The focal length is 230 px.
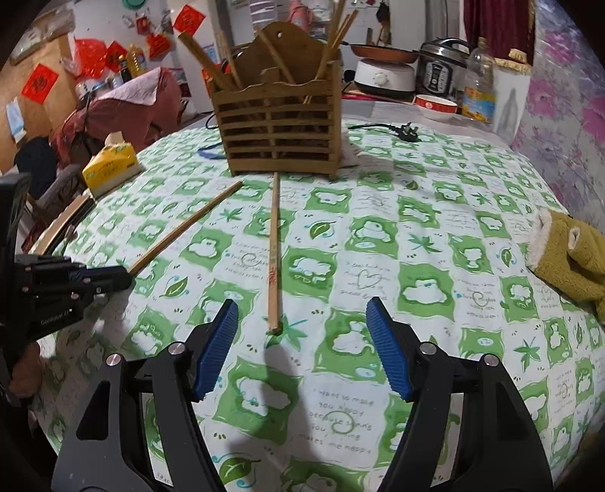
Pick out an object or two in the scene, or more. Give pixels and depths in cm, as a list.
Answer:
- slatted bamboo utensil holder (280,133): 24.4 cm

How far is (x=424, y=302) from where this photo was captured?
0.142 m

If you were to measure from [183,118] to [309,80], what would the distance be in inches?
107.75

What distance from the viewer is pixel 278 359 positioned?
0.127 m

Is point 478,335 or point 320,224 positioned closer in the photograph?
point 478,335

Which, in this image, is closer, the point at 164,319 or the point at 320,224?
the point at 164,319

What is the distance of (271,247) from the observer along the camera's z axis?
192 mm

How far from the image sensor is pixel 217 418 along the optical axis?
0.324ft

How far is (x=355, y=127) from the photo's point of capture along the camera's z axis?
400 mm

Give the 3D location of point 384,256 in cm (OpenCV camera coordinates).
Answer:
(6.4, 1.1, 17.5)

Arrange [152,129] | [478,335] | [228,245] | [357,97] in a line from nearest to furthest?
[478,335]
[228,245]
[357,97]
[152,129]

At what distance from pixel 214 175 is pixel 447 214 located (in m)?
0.296

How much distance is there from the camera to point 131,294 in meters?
0.165

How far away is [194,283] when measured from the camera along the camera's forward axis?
172 mm

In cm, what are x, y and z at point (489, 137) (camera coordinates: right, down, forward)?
(51.9, -29.2, 43.9)

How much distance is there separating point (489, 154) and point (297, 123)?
14.93 inches

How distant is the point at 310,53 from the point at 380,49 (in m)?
0.554

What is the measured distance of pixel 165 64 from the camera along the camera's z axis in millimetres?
1886
